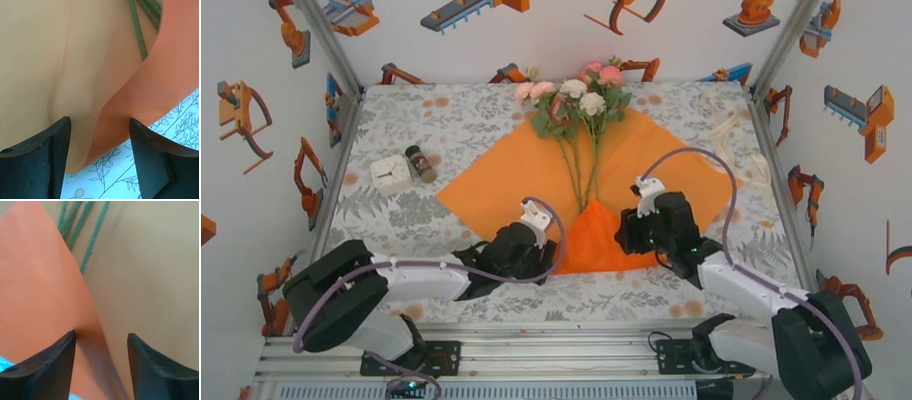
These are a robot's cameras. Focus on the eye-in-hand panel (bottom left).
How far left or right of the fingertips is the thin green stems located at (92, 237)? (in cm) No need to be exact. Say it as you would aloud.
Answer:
One centimetre left
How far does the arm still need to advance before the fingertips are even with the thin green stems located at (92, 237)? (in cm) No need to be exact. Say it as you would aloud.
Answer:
Ten centimetres
